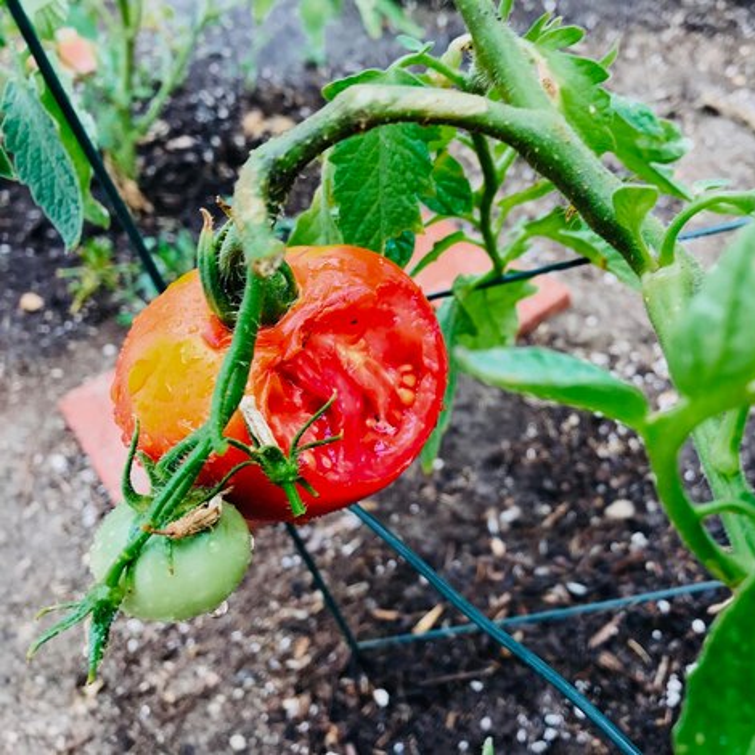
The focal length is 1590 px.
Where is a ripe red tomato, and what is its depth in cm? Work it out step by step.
Position in the image: (296, 378)
Opposite edges: (113, 391), (444, 368)
Size in the image = sqrt((444 - 113)^2 + (391 - 368)^2) = 332 px
Real size ≈ 8.1 cm
Depth = focal length * real size / size in the image = 1590 * 8.1 / 332 = 38.8 cm
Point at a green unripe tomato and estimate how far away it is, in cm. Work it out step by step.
Position in the image: (175, 566)
Opposite edges: (90, 567), (248, 564)
Size in the image = sqrt((248 - 90)^2 + (567 - 564)^2) = 158 px
Real size ≈ 3.4 cm
Depth = focal length * real size / size in the image = 1590 * 3.4 / 158 = 34.2 cm
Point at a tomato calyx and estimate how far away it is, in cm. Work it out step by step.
Position in the image: (277, 457)
Opposite edges: (243, 399), (314, 497)
Size in the image = sqrt((314 - 243)^2 + (497 - 399)^2) = 121 px
Real size ≈ 2.7 cm
Depth = focal length * real size / size in the image = 1590 * 2.7 / 121 = 35.5 cm
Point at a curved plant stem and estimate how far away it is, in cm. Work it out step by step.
Position in the image: (432, 110)
Opposite edges: (249, 158), (619, 180)
Size in the image = sqrt((619 - 249)^2 + (180 - 158)^2) = 371 px
Real size ≈ 7.9 cm
Depth = focal length * real size / size in the image = 1590 * 7.9 / 371 = 33.9 cm
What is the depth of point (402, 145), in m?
0.414
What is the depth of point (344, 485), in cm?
38.3
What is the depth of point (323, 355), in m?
0.391
